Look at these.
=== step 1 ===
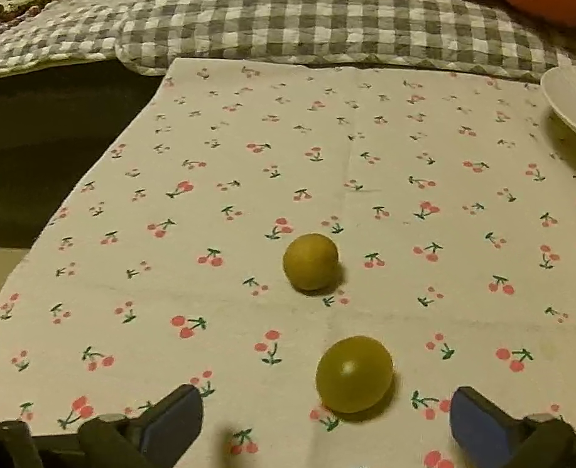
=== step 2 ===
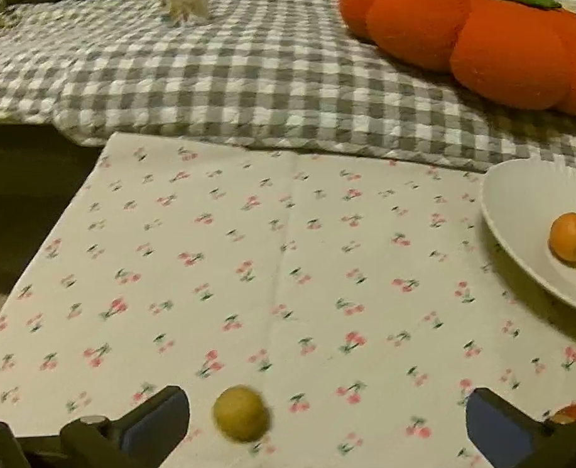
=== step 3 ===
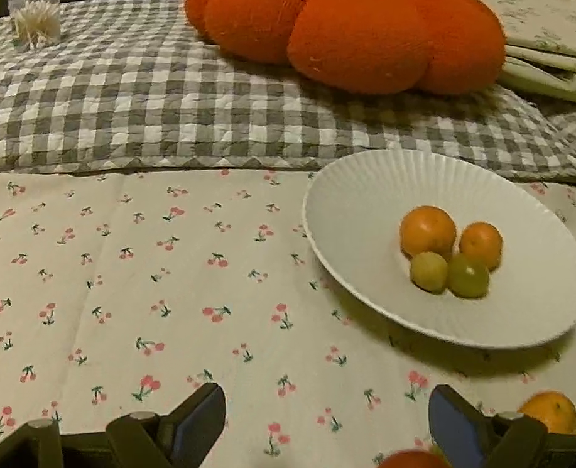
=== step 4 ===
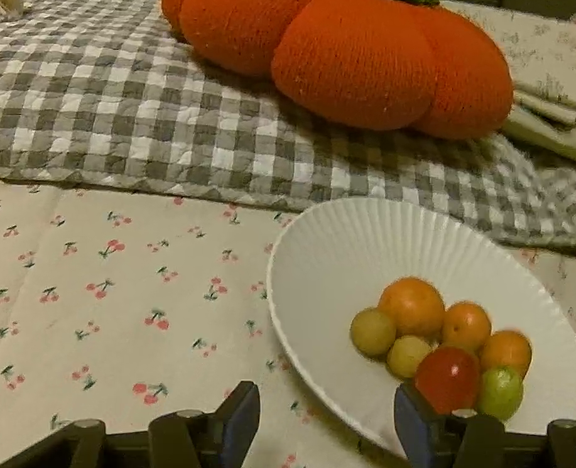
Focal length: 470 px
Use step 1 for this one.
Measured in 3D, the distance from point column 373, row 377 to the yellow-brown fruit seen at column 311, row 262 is 3 in.
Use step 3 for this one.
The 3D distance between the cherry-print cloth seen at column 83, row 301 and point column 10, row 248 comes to 4 in.
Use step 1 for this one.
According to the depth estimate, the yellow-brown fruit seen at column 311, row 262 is 9 in from the camera.
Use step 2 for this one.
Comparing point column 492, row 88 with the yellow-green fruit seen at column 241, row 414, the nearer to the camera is the yellow-green fruit seen at column 241, row 414.
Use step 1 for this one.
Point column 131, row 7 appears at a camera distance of 19 in.
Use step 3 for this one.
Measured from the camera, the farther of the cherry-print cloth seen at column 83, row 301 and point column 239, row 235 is point column 239, row 235.
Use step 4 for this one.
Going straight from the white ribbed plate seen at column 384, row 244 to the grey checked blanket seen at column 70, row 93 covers 10 in.
